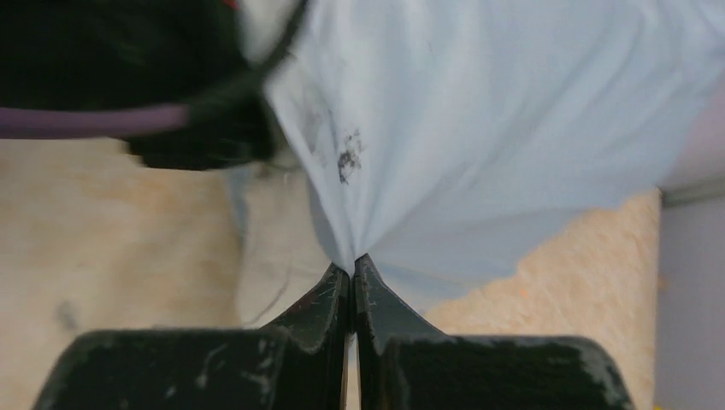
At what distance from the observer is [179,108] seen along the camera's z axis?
16.2cm

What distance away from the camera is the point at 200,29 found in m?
0.164

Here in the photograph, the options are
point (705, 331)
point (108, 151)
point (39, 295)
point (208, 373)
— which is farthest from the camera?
point (705, 331)

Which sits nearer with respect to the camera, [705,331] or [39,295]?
[39,295]

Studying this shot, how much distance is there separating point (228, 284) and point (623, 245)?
648 mm

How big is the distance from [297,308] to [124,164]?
0.305 m

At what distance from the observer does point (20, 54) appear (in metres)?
0.115

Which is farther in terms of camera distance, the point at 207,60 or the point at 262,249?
the point at 262,249

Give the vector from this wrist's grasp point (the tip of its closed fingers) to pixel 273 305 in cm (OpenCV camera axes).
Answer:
(-7.8, 6.9, 18.7)

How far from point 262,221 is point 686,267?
790 millimetres

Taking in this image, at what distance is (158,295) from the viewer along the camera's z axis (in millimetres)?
306

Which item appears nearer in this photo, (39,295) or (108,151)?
(39,295)

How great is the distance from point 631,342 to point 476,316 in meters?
0.323

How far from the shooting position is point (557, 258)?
21.49 inches

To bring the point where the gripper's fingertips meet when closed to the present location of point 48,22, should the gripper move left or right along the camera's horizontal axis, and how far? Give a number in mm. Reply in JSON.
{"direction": "left", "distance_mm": 98}

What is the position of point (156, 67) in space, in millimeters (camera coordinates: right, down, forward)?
(-86, -58, 152)

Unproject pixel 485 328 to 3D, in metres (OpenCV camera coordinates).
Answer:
(0.151, 0.149, 0.454)

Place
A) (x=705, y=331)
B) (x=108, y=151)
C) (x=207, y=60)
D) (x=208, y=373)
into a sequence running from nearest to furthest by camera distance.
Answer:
(x=208, y=373), (x=207, y=60), (x=108, y=151), (x=705, y=331)

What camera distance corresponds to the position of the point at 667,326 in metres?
0.662

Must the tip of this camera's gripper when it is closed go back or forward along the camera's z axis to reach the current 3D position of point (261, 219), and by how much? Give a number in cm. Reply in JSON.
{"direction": "forward", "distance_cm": 19.3}

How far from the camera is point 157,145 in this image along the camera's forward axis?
0.192m

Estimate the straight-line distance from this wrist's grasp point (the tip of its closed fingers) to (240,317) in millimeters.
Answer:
224

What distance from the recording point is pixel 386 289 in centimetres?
10.2

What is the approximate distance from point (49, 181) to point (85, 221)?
4.2 centimetres

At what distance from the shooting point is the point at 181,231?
325mm

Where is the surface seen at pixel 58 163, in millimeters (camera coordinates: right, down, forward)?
(-247, -36, 296)

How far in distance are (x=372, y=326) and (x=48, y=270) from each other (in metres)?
0.315
